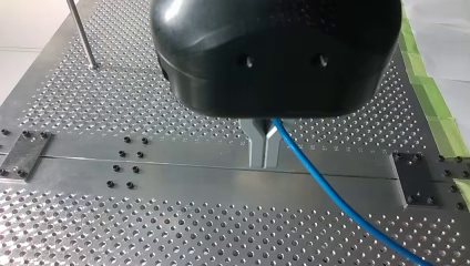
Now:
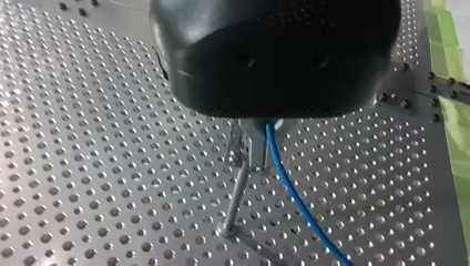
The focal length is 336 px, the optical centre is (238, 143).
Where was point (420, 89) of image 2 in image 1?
[436, 176]
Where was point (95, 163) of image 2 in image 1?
out of view
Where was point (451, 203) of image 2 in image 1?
out of view
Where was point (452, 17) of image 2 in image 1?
[436, 83]
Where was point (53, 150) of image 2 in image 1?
out of view
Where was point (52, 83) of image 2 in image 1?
out of view
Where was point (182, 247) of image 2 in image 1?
out of view
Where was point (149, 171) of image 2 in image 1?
out of view
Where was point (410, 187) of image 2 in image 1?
out of view
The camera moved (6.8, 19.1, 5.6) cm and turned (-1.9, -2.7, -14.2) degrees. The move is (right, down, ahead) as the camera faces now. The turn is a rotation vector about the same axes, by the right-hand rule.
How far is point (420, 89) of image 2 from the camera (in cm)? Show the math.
Match in image 1: (436, 176)
Lens distortion: small
Without the rotation = (436, 176) rotated by (1.9, 2.7, 14.2) degrees = (443, 216)
Shift in y = 216 − 89 = 127 px
Pixels from centre = 216 − 143 = 73 px
Depth = (focal length × move down − pixels from centre × move ahead) ÷ shift = (336 × 19.1 − 73 × 5.6) ÷ 127 = (6417.6 − 408.8) ÷ 127 = 6008.8 ÷ 127 = 47.3 cm
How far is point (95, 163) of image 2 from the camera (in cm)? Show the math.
Match in image 1: out of view, so can't triangulate
Estimated depth ≈ 33.3 cm
